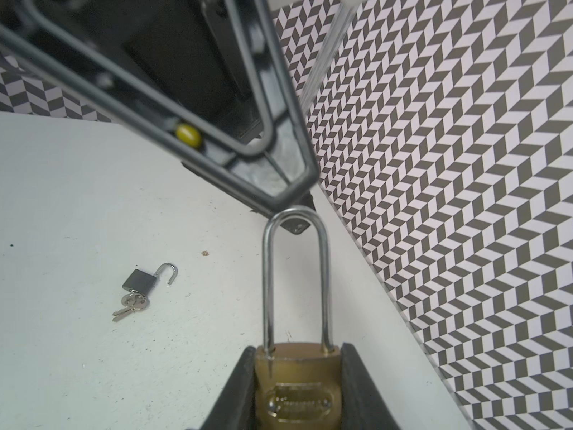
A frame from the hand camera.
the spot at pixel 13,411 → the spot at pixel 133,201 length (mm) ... 281
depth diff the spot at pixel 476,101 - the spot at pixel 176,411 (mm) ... 147
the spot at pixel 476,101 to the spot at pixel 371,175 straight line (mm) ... 235
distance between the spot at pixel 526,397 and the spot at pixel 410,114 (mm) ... 529
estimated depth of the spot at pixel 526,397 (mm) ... 371
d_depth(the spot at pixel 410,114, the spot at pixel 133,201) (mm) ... 89
